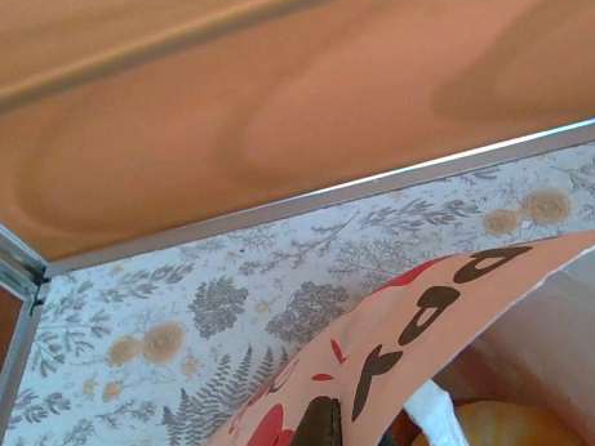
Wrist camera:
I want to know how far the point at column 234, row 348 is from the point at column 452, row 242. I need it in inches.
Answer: roughly 8.2 inches
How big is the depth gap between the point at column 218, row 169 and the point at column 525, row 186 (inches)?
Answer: roughly 3.2 inches
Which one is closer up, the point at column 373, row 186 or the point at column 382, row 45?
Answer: the point at column 382, row 45
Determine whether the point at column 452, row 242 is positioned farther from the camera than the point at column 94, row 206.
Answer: nope
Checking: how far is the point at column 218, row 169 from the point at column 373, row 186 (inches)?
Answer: roughly 6.2 inches
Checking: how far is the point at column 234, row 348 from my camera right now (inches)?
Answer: roughly 16.9 inches
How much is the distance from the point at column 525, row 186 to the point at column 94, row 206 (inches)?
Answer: roughly 17.0 inches
